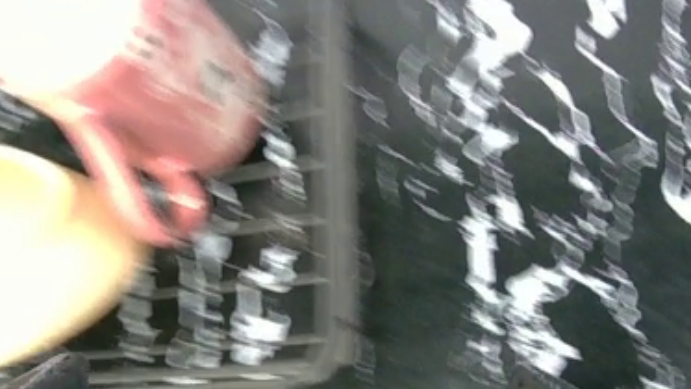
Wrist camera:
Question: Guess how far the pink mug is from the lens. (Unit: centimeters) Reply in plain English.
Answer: Roughly 28.7 centimetres from the viewpoint.

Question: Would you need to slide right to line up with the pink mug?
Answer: nope

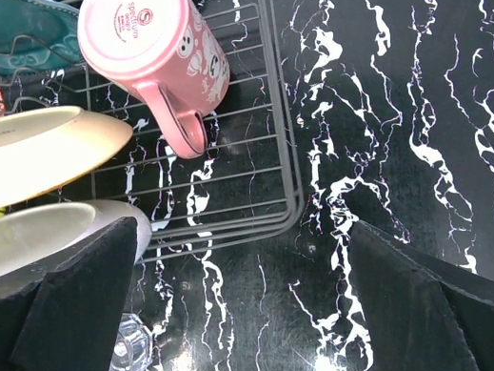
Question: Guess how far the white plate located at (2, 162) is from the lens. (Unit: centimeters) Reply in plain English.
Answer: Roughly 23.6 centimetres from the viewpoint.

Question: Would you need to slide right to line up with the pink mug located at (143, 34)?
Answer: nope

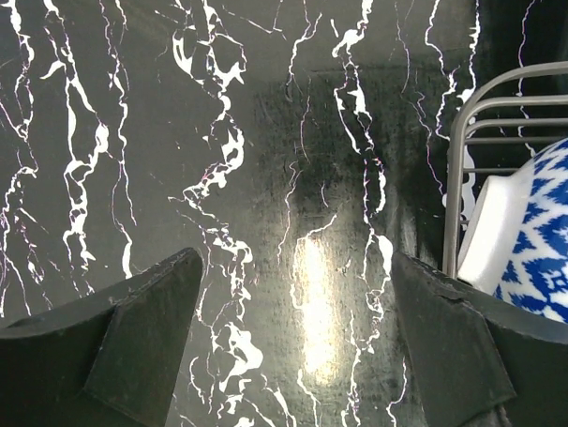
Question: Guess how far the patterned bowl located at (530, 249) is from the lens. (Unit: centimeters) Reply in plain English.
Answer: Roughly 12.2 centimetres from the viewpoint.

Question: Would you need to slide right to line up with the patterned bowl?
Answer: yep

